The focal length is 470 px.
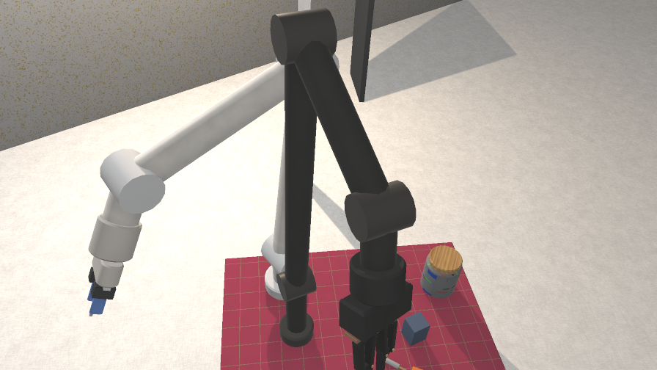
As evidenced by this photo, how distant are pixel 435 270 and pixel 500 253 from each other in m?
1.214

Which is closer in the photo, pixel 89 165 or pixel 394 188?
pixel 394 188

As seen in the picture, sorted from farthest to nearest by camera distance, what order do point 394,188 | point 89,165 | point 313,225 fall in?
point 89,165 → point 313,225 → point 394,188

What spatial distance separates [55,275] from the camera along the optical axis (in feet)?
6.573

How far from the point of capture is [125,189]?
0.735 m

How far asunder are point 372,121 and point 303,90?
2.386 metres

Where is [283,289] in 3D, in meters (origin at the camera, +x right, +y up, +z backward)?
(-0.090, -0.208, -0.936)

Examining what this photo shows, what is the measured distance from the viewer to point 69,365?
1716 mm

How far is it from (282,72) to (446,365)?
72.4 centimetres

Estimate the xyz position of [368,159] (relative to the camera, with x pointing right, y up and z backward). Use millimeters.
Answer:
(46, 29, -544)

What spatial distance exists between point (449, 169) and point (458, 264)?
5.218ft

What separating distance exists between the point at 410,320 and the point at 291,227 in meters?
0.423

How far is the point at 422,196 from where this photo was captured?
2.461m

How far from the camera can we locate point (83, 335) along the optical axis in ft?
5.924

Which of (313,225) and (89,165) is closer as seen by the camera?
(313,225)

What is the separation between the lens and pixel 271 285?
113.9 centimetres

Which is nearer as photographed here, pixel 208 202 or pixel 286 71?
pixel 286 71

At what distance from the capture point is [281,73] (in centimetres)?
78.8

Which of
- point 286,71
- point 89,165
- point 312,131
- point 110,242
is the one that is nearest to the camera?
point 286,71

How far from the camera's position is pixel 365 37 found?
281.1cm

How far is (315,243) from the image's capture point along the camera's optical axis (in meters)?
2.194

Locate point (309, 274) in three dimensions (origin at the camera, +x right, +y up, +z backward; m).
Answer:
(-0.037, -0.180, -0.943)

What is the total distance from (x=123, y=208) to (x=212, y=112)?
20.9 centimetres
